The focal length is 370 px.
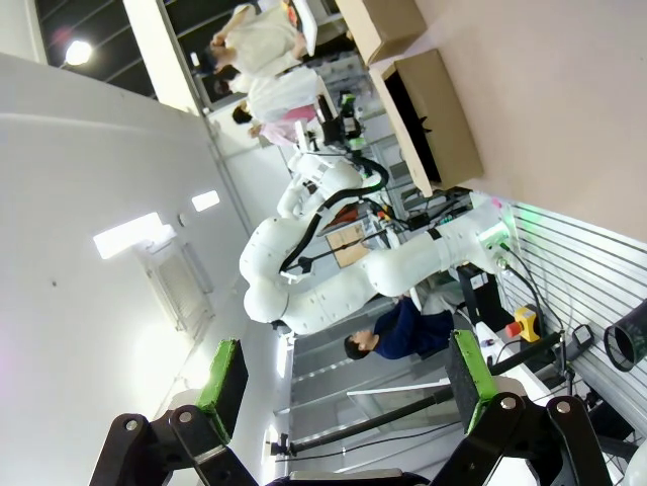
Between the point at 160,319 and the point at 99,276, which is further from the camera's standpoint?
the point at 160,319

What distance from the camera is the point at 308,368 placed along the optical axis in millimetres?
4961

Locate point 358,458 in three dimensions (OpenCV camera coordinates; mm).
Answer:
(318, 1910, 3026)

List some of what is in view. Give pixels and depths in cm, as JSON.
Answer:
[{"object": "box", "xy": [435, 122], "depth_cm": 59.0}]

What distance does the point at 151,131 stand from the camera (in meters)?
3.539

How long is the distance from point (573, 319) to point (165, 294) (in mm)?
2679

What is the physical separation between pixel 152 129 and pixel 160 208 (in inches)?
42.90

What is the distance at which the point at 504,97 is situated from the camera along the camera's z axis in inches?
17.26

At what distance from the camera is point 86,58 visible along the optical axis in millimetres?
4013

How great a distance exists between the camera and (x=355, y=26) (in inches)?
25.84

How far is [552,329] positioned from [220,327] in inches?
123.66

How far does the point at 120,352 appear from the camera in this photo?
193.3 centimetres

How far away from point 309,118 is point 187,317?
2.536 m

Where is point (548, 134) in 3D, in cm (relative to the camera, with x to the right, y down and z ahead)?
(27.7, -14.3, 38.1)

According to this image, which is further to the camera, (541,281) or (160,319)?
(160,319)

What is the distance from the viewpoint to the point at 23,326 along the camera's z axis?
128.6 centimetres

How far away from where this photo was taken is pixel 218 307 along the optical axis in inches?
141.45

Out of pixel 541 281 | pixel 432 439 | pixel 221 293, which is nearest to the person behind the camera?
pixel 541 281
